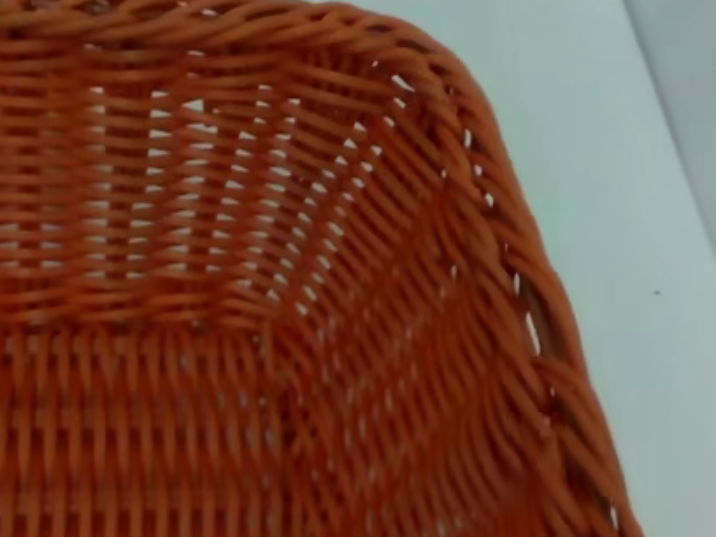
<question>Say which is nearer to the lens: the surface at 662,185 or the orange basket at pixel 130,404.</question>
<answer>orange basket at pixel 130,404</answer>
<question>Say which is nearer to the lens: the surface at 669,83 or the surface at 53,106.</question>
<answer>surface at 53,106</answer>
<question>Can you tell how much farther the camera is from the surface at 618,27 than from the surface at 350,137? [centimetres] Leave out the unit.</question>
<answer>24.1</answer>
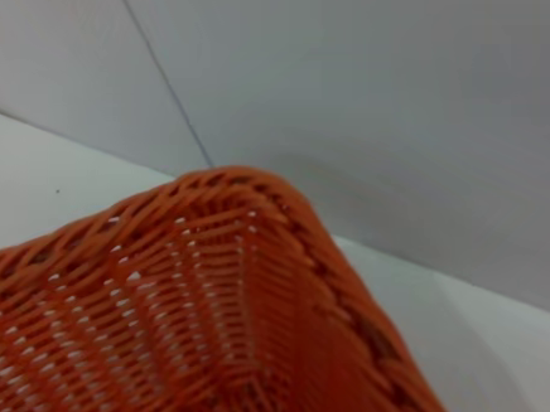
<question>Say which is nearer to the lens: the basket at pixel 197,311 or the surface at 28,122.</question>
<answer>basket at pixel 197,311</answer>
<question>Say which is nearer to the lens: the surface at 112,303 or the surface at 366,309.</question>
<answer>surface at 366,309</answer>
